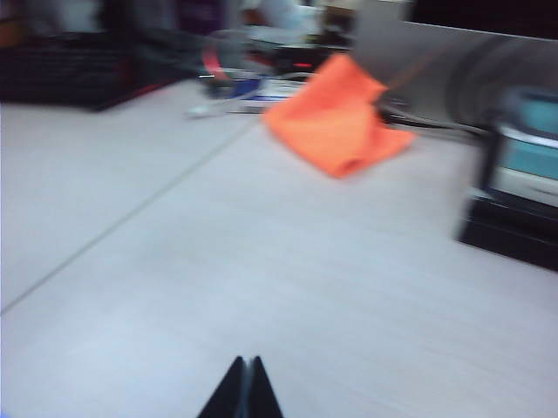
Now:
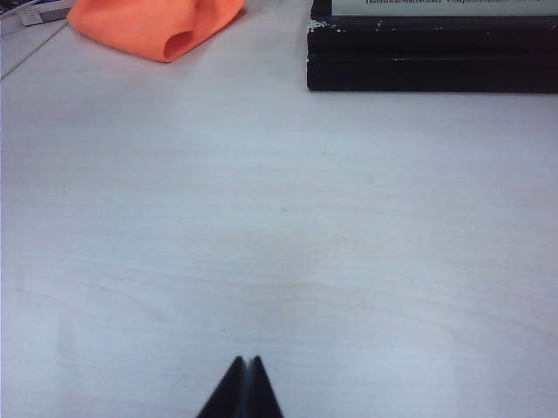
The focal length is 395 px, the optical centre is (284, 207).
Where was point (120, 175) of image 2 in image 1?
[298, 272]
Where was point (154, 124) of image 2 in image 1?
[326, 234]
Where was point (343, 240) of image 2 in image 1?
[479, 395]
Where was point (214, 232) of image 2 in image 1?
[370, 349]
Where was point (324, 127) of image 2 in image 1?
[469, 280]
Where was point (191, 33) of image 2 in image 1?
[362, 159]
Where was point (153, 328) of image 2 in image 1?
out of view
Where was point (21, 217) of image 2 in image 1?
[225, 285]
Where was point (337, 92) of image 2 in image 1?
[483, 249]
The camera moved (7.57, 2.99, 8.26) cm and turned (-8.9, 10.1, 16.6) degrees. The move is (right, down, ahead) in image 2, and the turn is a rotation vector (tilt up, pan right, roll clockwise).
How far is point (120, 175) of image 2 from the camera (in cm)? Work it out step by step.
In image 1: (298, 272)
Lens distortion: small
With the camera's turn undone = (298, 272) rotated by (8.9, -10.1, -16.6) degrees = (238, 214)
Shift in x = 238 - 120 = 118 px
Pixels from centre = 238 - 284 = -46 px
Depth = (focal length · move right - pixels from centre · move ahead) / shift = (395 · 7.57 - (-46) · 8.26) / 118 = (2990.15 - (-379.96)) / 118 = 3370.11 / 118 = 28.6 cm
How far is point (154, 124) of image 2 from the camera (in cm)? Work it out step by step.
In image 1: (326, 234)
Lens distortion: small
With the camera's turn undone = (326, 234) rotated by (8.9, -10.1, -16.6) degrees = (254, 170)
Shift in x = 254 - 154 = 100 px
Pixels from centre = 254 - 284 = -30 px
Depth = (focal length · move right - pixels from centre · move ahead) / shift = (395 · 7.57 - (-30) · 8.26) / 100 = (2990.15 - (-247.8)) / 100 = 3237.95 / 100 = 32.4 cm
